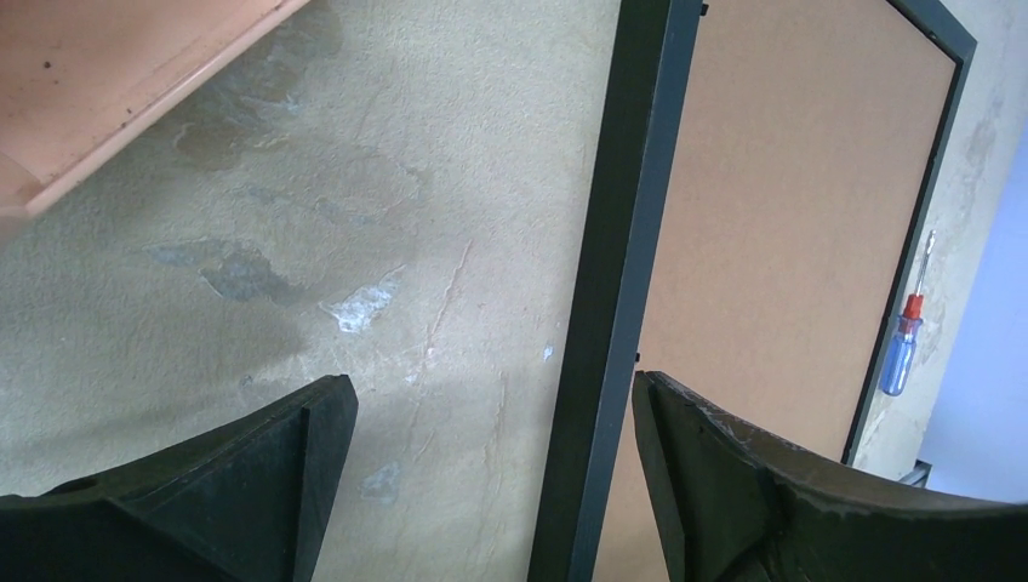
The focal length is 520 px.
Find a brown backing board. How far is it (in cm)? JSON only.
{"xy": [818, 78], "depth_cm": 27.7}
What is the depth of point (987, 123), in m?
0.520
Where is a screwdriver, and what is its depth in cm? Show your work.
Position in the image: (897, 372)
Edge pixels: (888, 394), (935, 232)
Size in pixels = sqrt((935 - 888)^2 + (394 - 232)^2) = 169 px
Physical size: about 16.5 cm
Distance from the camera = focal length * physical size / size in pixels = 520 * 16.5 / 169 = 50.8 cm
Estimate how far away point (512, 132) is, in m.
0.188
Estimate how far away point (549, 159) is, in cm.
20.1
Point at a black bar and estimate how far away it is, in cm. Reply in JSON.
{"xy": [655, 39], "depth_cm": 19.1}
